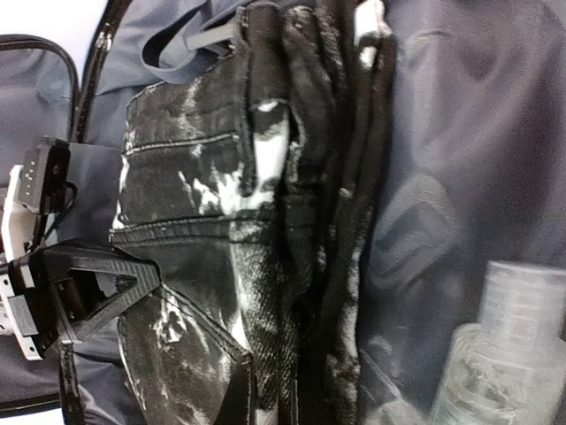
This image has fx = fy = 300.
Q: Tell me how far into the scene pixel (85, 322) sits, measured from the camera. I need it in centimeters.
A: Somewhere near 17.1 centimeters.
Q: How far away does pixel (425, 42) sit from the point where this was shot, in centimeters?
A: Estimated at 9.3 centimeters.
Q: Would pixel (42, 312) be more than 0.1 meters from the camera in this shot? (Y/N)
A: Y
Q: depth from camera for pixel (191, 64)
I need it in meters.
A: I'd say 0.139 meters.
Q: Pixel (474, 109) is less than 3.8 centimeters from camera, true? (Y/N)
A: N
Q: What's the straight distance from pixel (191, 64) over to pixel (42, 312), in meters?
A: About 0.183 meters.
